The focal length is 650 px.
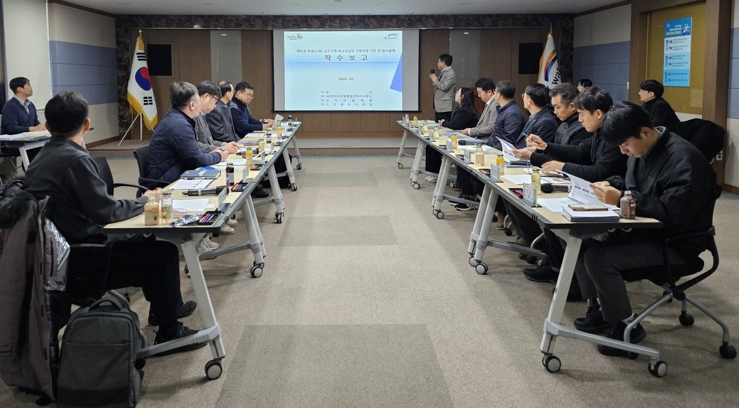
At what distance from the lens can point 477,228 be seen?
14.8ft

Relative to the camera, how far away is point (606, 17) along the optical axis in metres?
10.7

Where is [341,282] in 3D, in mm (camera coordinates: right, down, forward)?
(-173, 486, 4062)

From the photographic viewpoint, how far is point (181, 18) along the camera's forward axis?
39.0 feet

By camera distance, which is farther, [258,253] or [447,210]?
[447,210]

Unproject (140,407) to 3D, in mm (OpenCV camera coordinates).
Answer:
(-875, 776, 2496)

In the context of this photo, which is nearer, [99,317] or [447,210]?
[99,317]

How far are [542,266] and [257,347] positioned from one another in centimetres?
191

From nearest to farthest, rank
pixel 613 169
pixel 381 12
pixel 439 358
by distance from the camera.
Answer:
pixel 439 358
pixel 613 169
pixel 381 12

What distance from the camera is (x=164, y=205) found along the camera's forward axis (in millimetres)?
2773

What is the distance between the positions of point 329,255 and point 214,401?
2194 mm

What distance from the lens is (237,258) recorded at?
180 inches

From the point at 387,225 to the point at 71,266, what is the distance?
10.6 feet

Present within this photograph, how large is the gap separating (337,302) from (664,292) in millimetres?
1693

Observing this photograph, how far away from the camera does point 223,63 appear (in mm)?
12234

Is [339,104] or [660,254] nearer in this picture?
[660,254]

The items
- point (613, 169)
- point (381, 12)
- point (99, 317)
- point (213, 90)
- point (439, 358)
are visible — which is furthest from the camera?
point (381, 12)

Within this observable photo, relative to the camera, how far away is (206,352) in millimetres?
2994

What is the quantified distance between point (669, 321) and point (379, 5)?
26.7 feet

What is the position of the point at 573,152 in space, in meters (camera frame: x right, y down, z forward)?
(1.30, -0.33, 4.18)

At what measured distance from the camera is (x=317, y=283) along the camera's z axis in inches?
158

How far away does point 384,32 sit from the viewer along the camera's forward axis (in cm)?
1216

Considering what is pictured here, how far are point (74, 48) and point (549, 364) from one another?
973 cm
